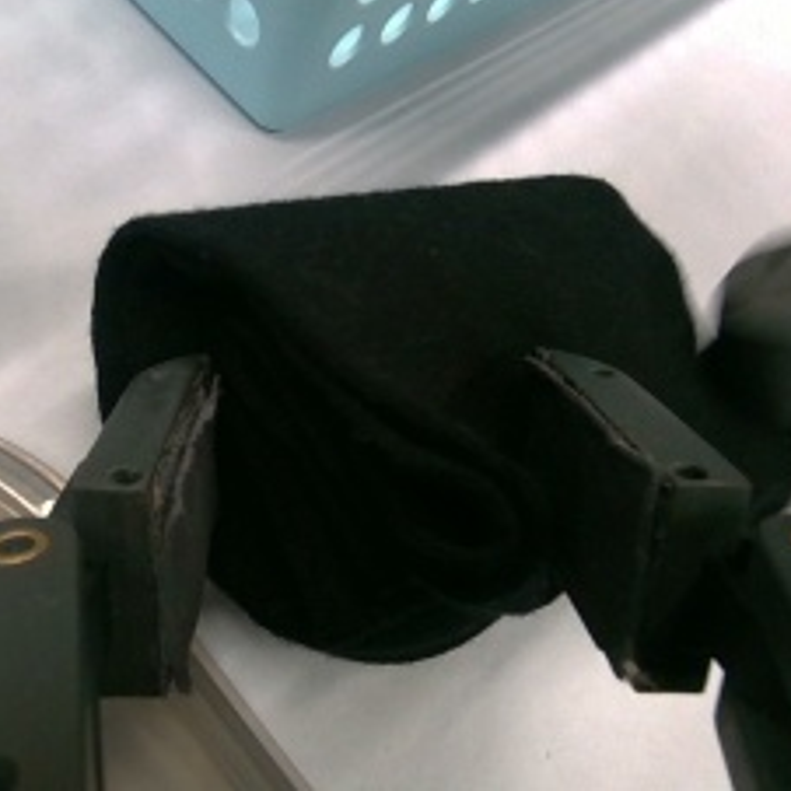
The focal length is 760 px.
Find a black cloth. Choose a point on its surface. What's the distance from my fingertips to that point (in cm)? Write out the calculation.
Where the fingertips would meet: pixel (360, 384), depth ≈ 11.2 cm
Black cloth: pixel (369, 302), depth ≈ 9.5 cm
Forward = object depth − fingertip depth = 9.5 − 11.2 = -1.7 cm
Right of the fingertips ≈ 0.0 cm
Down from the fingertips ≈ -1.1 cm
Distance = √(forward² + right² + down²) = √((-1.7)² + 0.0² + (-1.1)²) = 2.0 cm
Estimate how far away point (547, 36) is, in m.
0.203
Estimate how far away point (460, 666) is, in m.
0.121
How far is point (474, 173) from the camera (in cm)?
17.2
